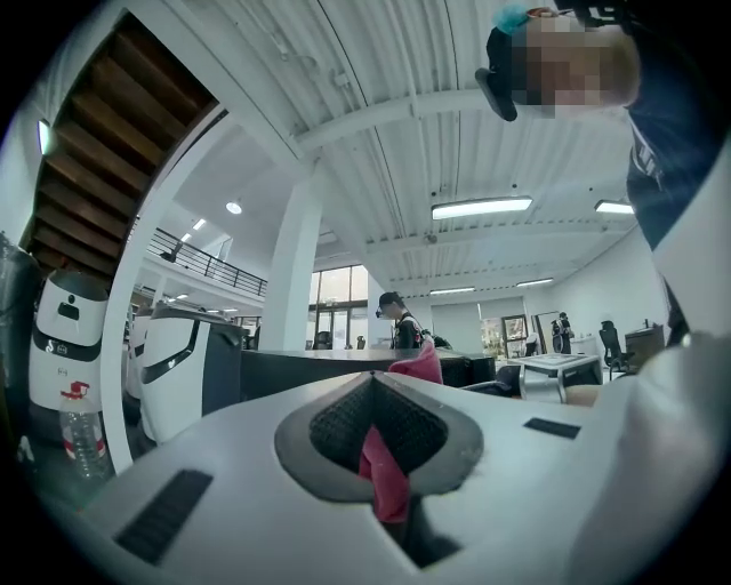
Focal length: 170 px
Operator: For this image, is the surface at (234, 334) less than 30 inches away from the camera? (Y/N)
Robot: N
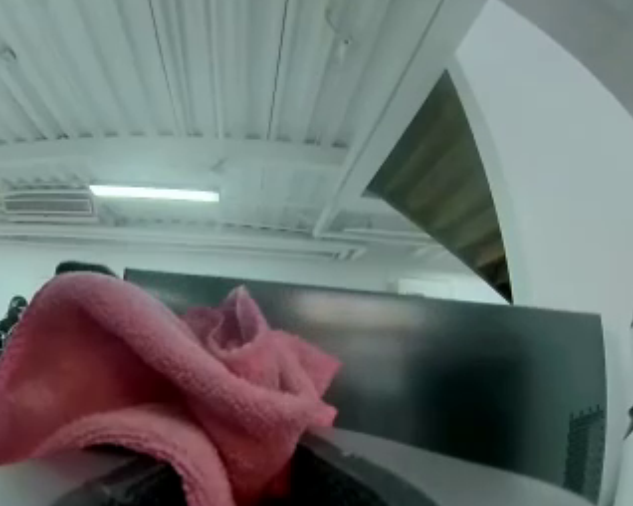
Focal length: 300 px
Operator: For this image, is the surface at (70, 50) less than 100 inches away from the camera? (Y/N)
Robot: Y
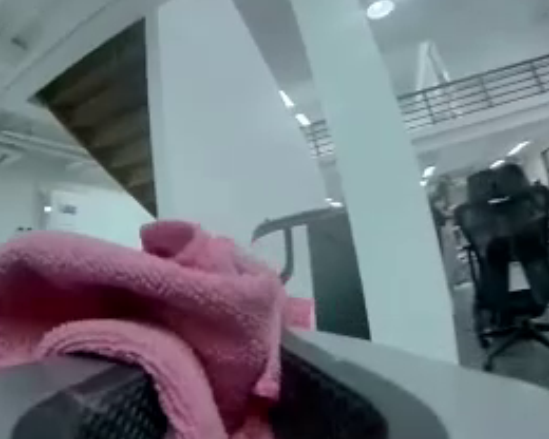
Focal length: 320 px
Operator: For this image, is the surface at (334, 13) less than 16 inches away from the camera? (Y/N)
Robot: N
